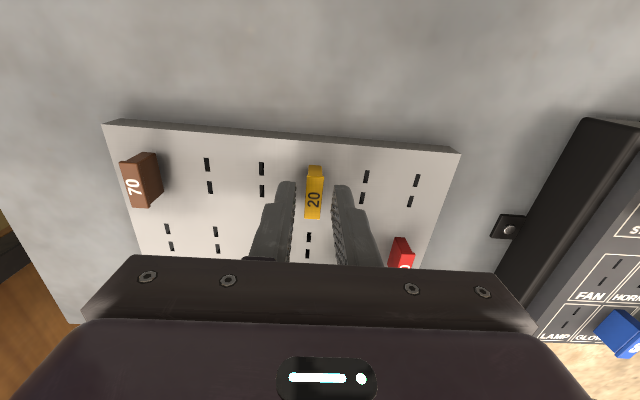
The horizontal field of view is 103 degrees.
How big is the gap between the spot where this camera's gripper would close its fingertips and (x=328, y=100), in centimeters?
6.5

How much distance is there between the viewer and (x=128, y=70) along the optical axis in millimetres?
159

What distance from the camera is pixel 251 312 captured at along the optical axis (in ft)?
0.199

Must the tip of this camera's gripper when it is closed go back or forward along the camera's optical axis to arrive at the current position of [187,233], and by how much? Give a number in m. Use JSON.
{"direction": "forward", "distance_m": 0.034}

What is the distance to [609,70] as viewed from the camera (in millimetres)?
165

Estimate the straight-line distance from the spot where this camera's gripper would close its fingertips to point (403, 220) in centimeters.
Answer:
7.7

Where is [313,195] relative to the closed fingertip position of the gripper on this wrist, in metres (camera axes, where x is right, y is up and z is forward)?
(0.000, 0.001, -0.005)

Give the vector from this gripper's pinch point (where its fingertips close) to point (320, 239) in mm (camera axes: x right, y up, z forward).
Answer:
(4, -33, 39)

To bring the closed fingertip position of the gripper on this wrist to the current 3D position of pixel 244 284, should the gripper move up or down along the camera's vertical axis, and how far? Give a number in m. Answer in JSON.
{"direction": "down", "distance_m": 0.024}

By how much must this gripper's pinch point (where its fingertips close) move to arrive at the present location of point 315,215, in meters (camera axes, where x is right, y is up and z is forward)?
(0.001, -0.012, 0.002)

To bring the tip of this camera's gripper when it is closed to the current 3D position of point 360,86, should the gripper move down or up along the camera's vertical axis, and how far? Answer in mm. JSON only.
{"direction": "up", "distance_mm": 72}

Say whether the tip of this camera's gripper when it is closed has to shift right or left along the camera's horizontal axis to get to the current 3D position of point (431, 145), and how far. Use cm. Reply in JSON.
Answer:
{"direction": "right", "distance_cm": 8.4}

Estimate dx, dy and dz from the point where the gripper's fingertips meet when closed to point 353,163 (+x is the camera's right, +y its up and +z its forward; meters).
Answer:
(0.027, 0.023, 0.009)

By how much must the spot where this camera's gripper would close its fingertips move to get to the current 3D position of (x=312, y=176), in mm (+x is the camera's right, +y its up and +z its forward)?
(-1, 12, -11)

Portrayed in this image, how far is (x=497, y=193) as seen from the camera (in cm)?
20.7

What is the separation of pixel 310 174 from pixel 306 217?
0.029 metres

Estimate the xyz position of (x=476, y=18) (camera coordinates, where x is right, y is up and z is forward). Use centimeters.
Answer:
(9.2, 10.6, 15.0)

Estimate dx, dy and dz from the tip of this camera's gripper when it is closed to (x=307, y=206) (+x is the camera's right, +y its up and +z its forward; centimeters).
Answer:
(-0.4, -0.6, -0.1)
